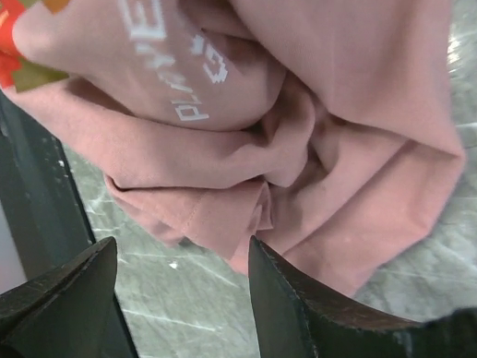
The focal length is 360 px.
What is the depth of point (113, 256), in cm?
14.4
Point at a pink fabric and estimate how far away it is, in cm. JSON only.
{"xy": [325, 153], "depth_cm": 18.9}
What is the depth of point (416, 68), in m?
0.16
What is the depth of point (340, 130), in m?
0.18
